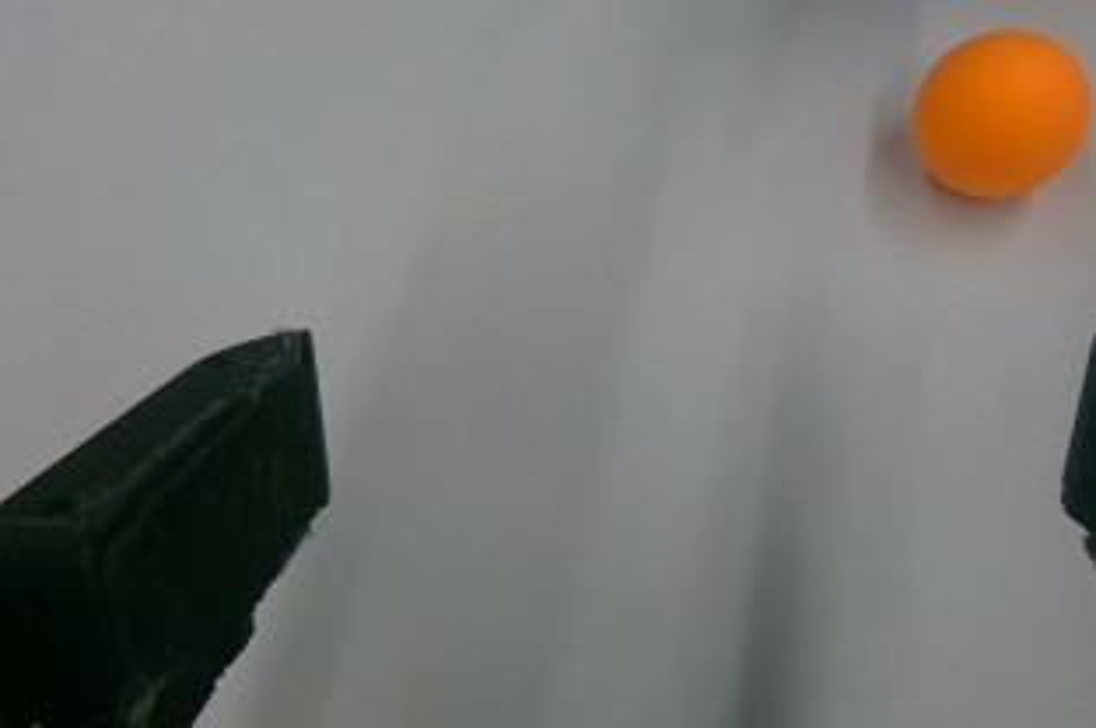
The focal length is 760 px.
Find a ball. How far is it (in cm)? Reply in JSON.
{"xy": [1003, 113], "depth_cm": 17.2}
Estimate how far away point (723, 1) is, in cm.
24.4
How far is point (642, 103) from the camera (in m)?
0.233
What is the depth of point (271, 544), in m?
0.071
